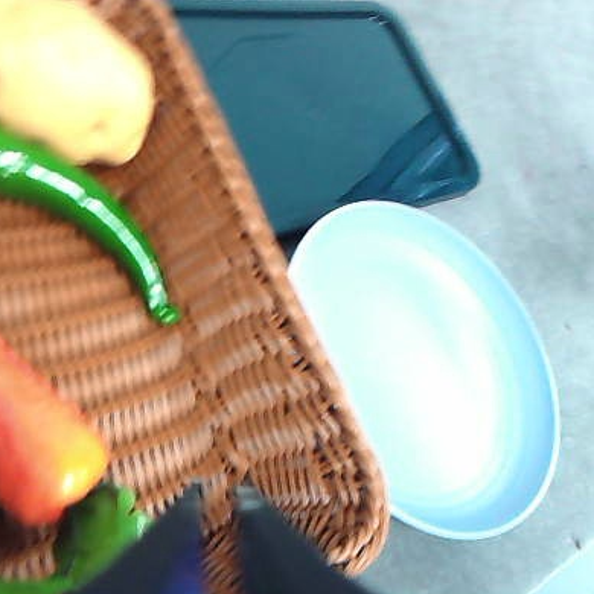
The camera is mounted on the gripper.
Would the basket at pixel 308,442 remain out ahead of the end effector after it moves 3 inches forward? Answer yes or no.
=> Yes
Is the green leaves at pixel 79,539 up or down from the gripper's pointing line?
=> Down
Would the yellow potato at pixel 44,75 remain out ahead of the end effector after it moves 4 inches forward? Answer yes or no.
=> Yes
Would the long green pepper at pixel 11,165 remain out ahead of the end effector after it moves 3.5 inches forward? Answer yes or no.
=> Yes
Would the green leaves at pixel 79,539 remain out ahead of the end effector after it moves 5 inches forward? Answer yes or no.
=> No
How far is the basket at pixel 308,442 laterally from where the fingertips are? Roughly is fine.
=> 4 centimetres to the right
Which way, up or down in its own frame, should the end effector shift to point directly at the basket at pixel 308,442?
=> Down
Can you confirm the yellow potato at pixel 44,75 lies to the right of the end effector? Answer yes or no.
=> No
